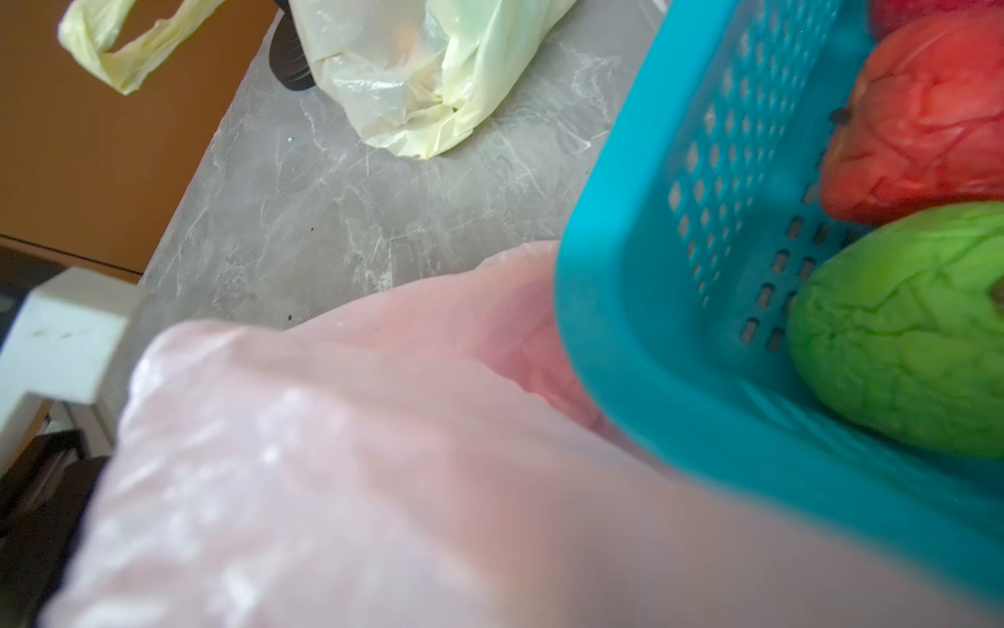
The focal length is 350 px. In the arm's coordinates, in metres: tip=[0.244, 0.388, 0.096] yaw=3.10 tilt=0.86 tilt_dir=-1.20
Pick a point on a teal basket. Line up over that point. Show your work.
Teal basket: pixel (698, 236)
Spot straight below the gripper: (566, 476)
Error right in the image: about 0.062 m
Error up in the image: about 0.078 m
Image right, in the arm's axes = (cos(yaw), sin(yaw)) = (cos(3.10), sin(3.10)) = (-0.999, 0.042)
Image up, in the arm's axes = (-sin(yaw), cos(yaw)) = (-0.042, -0.999)
Move = error right * image right + error up * image up = 0.062 * (-0.999, 0.042) + 0.078 * (-0.042, -0.999) = (-0.065, -0.075) m
Target = tip + move = (0.244, 0.388) + (-0.065, -0.075) = (0.179, 0.313) m
Length of the move = sqrt((-0.065)^2 + (-0.075)^2) = 0.099 m
Already lined up (within 0.02 m)? 0.099 >= 0.02, so no
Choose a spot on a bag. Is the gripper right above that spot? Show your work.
Bag: pixel (420, 66)
Spot straight below the gripper: (566, 476)
Error right in the image: about -0.064 m
Error up in the image: about 0.209 m
Image right, in the arm's axes = (cos(yaw), sin(yaw)) = (cos(3.10), sin(3.10)) = (-0.999, 0.042)
Image up, in the arm's axes = (-sin(yaw), cos(yaw)) = (-0.042, -0.999)
Move = error right * image right + error up * image up = -0.064 * (-0.999, 0.042) + 0.209 * (-0.042, -0.999) = (0.055, -0.211) m
Target = tip + move = (0.244, 0.388) + (0.055, -0.211) = (0.299, 0.177) m
Length of the move = sqrt(0.055^2 + (-0.211)^2) = 0.218 m
Lined up (within 0.02 m)? 0.218 >= 0.02, so no
